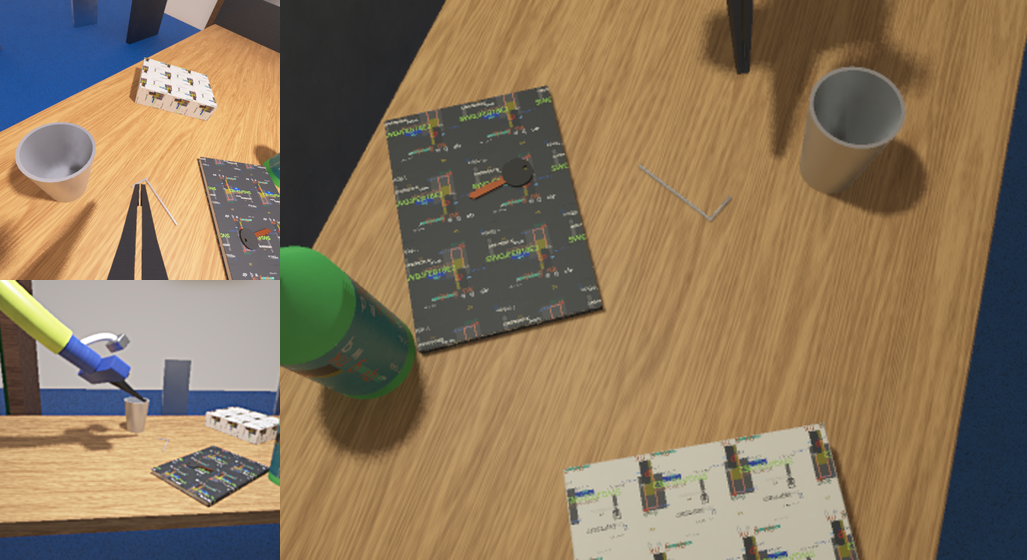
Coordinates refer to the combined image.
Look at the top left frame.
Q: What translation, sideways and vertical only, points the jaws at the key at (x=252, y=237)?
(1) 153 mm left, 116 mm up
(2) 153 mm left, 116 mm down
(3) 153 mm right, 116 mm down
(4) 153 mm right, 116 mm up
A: 3
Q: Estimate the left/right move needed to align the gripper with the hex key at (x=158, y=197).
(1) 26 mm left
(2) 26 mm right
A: 2
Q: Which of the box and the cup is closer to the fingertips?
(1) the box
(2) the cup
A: 2
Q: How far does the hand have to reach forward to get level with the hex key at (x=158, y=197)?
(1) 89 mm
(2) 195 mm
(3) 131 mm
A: 1
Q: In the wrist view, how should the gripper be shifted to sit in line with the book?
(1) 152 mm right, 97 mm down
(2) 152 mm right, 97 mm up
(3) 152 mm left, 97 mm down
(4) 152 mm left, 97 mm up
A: 1
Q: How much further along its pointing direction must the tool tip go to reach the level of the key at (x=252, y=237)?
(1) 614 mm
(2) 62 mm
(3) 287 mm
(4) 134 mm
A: 2
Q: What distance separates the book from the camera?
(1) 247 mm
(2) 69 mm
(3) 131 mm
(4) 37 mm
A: 1
